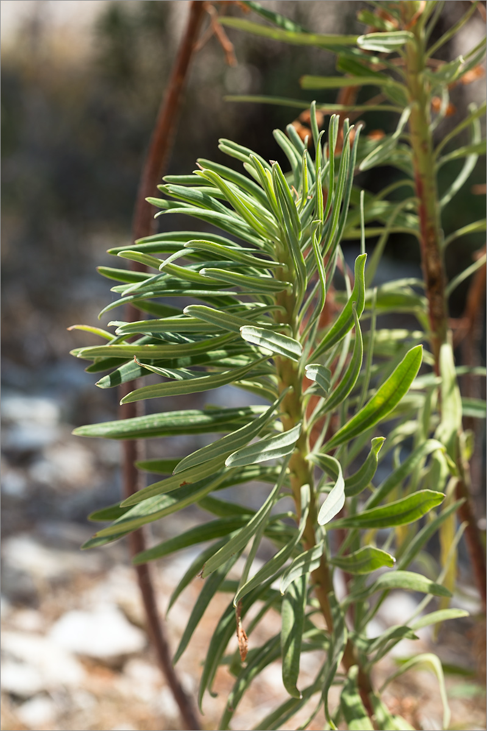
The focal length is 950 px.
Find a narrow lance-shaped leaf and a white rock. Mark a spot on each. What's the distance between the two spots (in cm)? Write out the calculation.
Narrow lance-shaped leaf: at (172, 424), depth ≈ 34.3 cm
White rock: at (98, 633), depth ≈ 101.9 cm
Gap in the image plane ≈ 29.7 cm
Depth gap = 101.9 − 34.3 = 67.6 cm
Straight-line distance = √(gap in the image plane² + depth gap²) = √(29.7² + 67.6²) = 73.8 cm
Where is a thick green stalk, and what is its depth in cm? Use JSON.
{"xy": [304, 475], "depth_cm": 36.8}
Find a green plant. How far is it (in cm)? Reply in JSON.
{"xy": [288, 430], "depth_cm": 32.8}
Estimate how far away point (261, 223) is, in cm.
33.9
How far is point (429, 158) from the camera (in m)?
0.46
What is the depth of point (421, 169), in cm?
46.0
